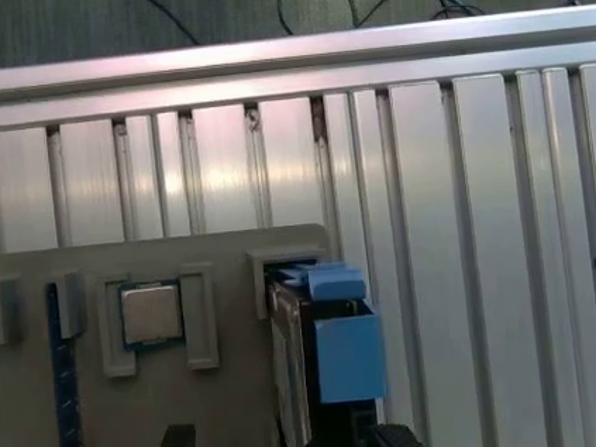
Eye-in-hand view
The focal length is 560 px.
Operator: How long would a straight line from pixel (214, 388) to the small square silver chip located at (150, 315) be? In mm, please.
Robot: 57 mm
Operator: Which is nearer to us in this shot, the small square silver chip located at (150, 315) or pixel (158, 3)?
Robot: the small square silver chip located at (150, 315)
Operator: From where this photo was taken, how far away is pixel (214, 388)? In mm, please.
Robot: 317 mm
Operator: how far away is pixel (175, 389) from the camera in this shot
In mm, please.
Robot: 315 mm
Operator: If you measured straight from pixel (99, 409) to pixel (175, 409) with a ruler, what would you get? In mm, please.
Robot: 44 mm
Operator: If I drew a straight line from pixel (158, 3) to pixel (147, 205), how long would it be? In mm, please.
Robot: 967 mm
